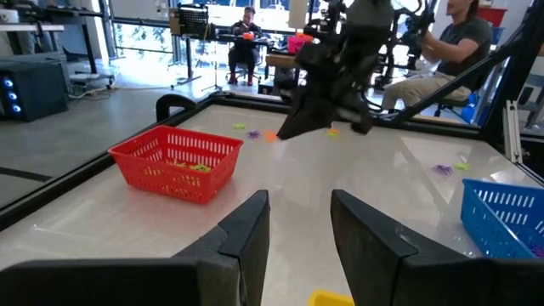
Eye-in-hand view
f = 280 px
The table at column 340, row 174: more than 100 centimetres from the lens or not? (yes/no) no
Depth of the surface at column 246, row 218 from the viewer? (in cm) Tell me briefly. About 7.9 centimetres.
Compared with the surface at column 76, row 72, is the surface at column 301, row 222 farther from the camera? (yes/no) no
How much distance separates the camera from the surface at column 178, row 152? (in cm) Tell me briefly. About 43.8 centimetres.
